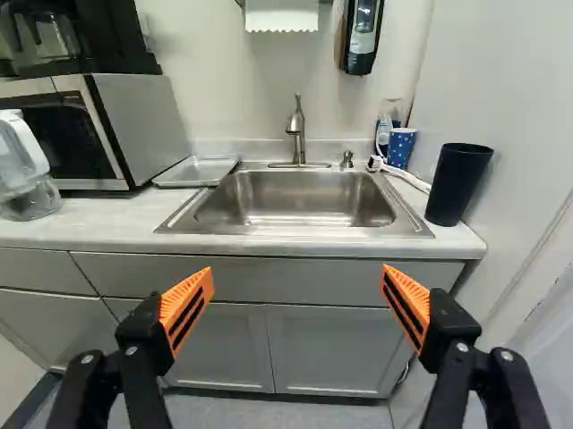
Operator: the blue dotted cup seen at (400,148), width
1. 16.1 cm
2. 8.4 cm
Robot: 2.
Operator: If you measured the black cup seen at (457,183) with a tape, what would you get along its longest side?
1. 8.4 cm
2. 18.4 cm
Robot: 2.
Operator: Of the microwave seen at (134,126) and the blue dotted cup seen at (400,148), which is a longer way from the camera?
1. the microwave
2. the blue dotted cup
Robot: 2.
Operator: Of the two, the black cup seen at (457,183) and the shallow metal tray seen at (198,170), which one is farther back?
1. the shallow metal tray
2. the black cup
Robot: 1.
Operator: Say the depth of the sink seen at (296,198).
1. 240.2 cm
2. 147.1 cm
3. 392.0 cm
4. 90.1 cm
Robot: 4.
